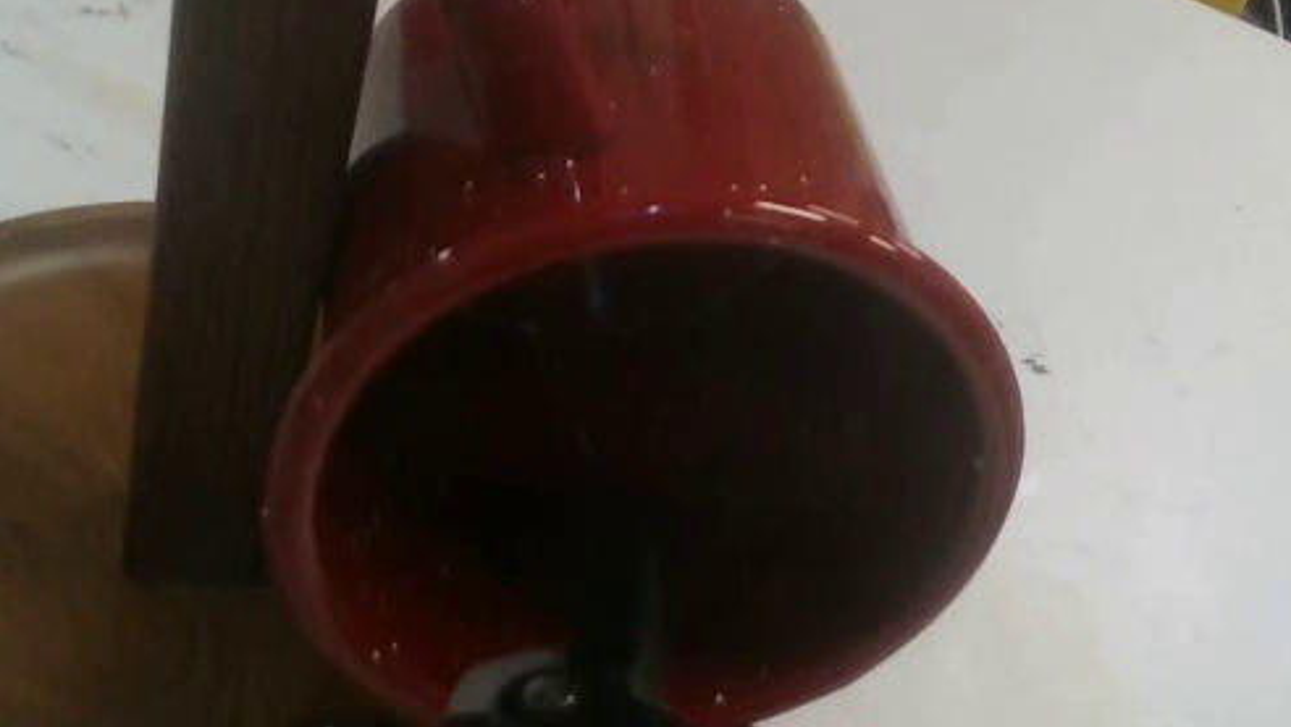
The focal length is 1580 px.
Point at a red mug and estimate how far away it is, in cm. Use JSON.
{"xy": [638, 313], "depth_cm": 27.1}
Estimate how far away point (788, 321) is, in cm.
26.2
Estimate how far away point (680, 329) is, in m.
0.271
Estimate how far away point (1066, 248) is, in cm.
43.4
